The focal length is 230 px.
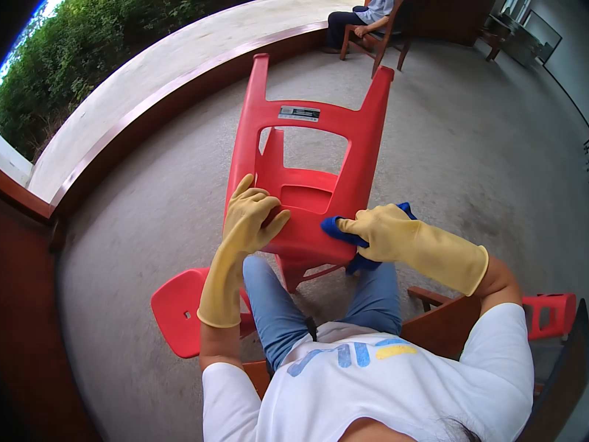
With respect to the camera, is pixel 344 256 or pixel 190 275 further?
pixel 190 275

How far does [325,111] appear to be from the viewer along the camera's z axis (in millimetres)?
428

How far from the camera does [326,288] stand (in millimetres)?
1143

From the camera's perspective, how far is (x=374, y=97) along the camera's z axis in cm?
42.3

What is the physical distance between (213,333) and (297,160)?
1.220 meters

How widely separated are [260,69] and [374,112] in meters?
0.299

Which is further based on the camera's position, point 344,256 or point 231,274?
point 344,256

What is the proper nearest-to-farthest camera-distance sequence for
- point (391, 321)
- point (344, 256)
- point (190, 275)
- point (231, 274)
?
point (231, 274)
point (344, 256)
point (391, 321)
point (190, 275)

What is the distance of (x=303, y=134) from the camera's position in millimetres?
1489

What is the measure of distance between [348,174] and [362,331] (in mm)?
349

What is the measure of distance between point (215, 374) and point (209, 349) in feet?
0.179

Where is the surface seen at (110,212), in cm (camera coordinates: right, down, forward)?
(-152.4, -7.1, 140.2)

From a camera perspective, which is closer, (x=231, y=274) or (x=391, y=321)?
(x=231, y=274)

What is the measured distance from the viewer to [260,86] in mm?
462

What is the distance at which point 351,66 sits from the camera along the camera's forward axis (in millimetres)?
1797

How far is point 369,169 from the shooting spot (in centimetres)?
42.4

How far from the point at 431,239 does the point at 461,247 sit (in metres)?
0.056

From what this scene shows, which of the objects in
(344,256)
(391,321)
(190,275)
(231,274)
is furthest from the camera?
(190,275)

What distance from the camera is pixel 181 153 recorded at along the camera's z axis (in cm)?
151.5

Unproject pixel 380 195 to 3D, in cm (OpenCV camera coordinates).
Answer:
(50.7, -15.4, 126.9)

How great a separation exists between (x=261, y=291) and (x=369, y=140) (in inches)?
19.98

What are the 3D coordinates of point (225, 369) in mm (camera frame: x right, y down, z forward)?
(-111, 225, 280)

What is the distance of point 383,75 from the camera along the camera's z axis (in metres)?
0.434
